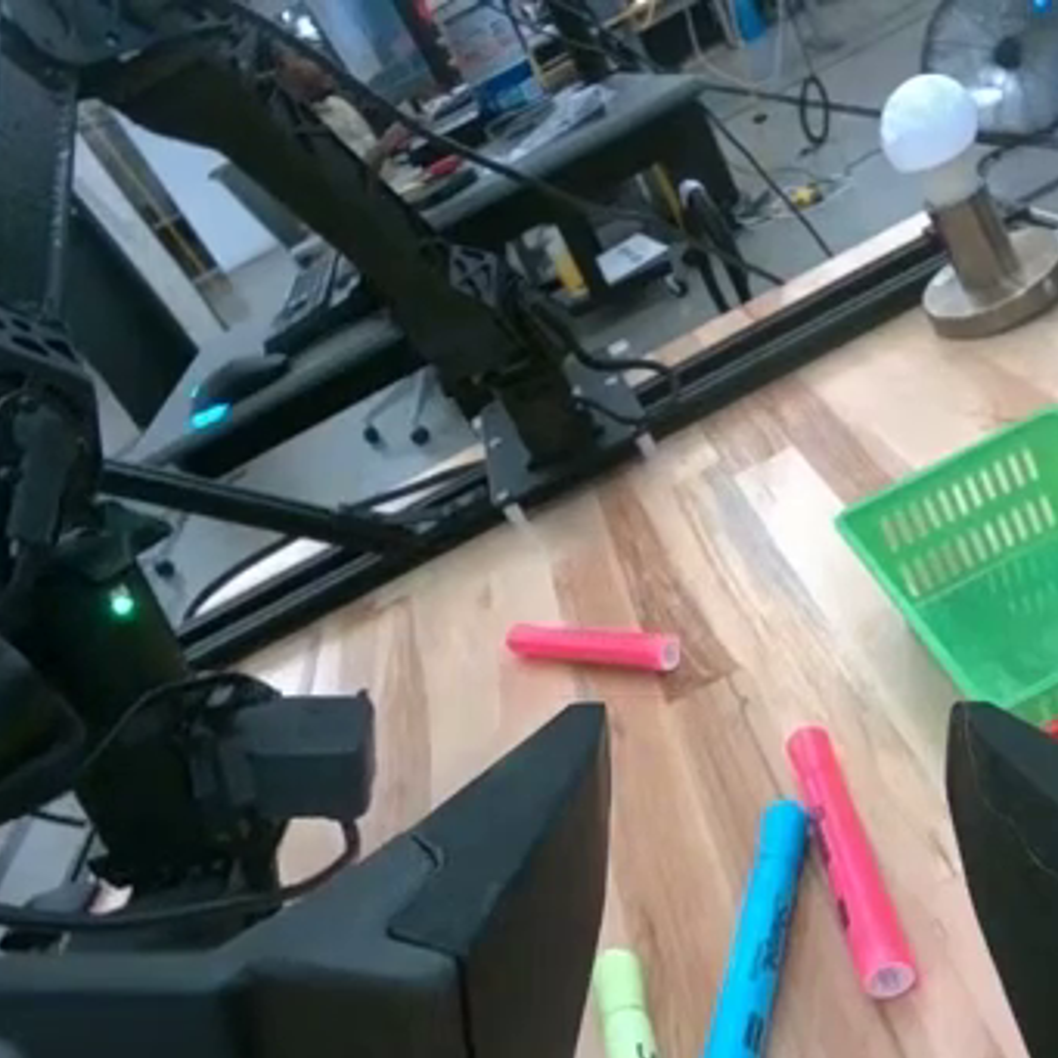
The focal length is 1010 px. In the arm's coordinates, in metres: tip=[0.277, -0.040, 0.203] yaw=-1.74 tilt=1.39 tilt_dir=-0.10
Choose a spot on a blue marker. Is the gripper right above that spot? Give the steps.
Blue marker: at (736, 1034)
Where the gripper would land: below the image
Gap right in the image ≈ -0.075 m
Gap up in the image ≈ 0.108 m
Image right, in the arm's axes = (cos(yaw), sin(yaw)) = (cos(-1.74), sin(-1.74)) = (-0.168, -0.986)
Image up, in the arm's axes = (-sin(yaw), cos(yaw)) = (0.986, -0.168)
Move = gap right × image right + gap up × image up = -0.075 × (-0.168, -0.986) + 0.108 × (0.986, -0.168) = (0.119, 0.056) m
New position = tip + move = (0.277, -0.040) + (0.119, 0.056) = (0.396, 0.016) m
Distance to move = √(0.119² + 0.056²) = 0.132 m
Lined up (within 0.02 m)? 0.132 ≥ 0.02, so no
